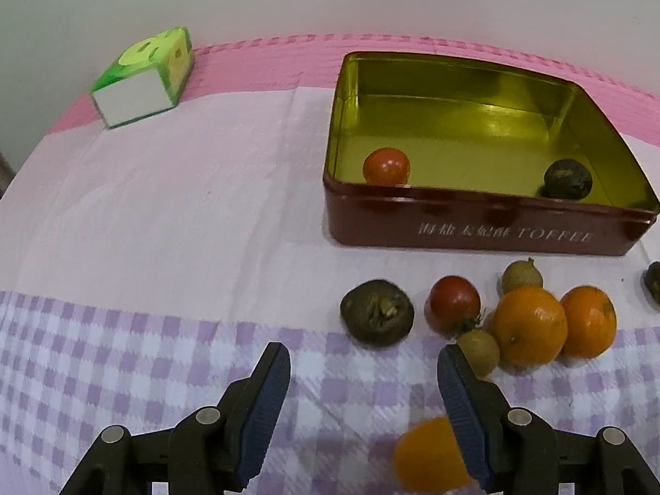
<question>What depth does the camera see the small orange at pixel column 590, row 313 at?
1: 27.5 cm
2: 7.8 cm
3: 4.1 cm
4: 14.6 cm</question>
<answer>4</answer>
<question>From this photo, how wide is the dark wrinkled fruit at pixel column 377, row 311?
1: 3.5 cm
2: 6.7 cm</question>
<answer>1</answer>
<question>From the camera, how far is the dark wrinkled fruit at pixel column 377, row 311?
1: 33.2 cm
2: 16.2 cm</question>
<answer>2</answer>
